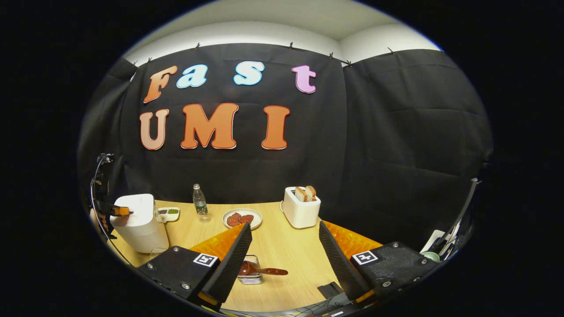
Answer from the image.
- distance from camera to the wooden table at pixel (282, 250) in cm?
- 41.4 centimeters
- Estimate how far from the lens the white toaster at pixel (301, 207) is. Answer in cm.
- 54.5 centimeters
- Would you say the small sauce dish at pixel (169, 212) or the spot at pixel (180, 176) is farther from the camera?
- The spot at pixel (180, 176)
